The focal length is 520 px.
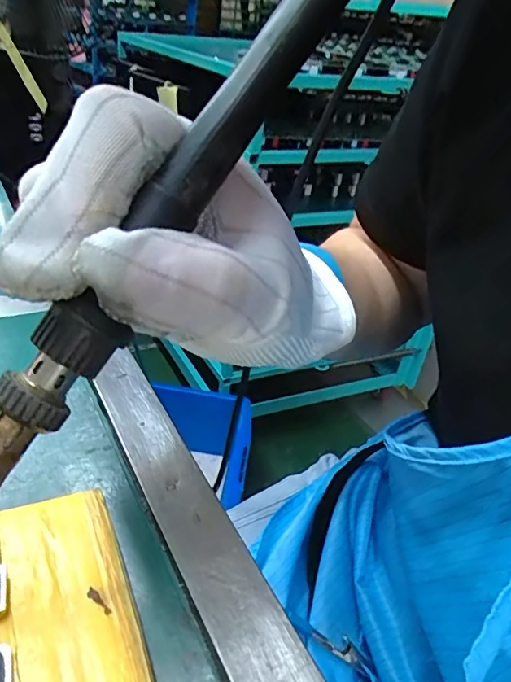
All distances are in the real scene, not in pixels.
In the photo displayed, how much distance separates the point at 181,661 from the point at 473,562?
132 millimetres

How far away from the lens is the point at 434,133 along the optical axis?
0.238m

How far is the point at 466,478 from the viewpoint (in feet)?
0.695

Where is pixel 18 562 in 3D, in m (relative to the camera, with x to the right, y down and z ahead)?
(-0.071, 0.067, 0.145)

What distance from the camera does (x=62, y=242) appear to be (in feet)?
0.384

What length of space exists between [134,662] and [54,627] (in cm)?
2.4

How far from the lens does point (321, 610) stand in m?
0.308

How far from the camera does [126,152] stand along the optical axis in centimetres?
12.5

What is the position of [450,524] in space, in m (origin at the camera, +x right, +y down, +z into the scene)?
(0.084, 0.081, 0.227)

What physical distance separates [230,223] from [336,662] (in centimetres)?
27.3

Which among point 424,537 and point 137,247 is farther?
point 424,537

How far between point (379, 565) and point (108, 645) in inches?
9.46

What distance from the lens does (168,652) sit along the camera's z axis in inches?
5.64

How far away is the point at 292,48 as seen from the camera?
0.139m

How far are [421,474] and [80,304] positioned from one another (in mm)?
176

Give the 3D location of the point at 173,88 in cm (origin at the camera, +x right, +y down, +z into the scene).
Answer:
(-17.3, -51.6, 109.5)

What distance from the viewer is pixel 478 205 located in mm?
229

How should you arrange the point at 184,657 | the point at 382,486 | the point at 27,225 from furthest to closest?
the point at 382,486 → the point at 184,657 → the point at 27,225

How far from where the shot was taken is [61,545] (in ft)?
0.502

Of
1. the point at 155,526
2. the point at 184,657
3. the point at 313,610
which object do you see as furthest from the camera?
the point at 313,610

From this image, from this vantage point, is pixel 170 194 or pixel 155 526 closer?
pixel 170 194

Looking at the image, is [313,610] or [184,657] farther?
[313,610]

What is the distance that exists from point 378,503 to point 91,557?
0.808 feet
